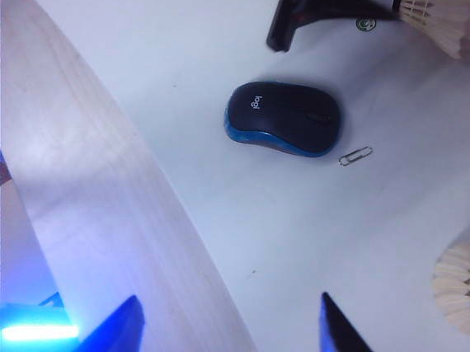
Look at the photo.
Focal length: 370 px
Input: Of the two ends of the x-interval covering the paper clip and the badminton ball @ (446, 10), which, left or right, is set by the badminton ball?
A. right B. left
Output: A
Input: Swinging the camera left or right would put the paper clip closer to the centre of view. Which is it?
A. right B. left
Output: A
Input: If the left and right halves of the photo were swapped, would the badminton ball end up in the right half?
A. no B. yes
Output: A
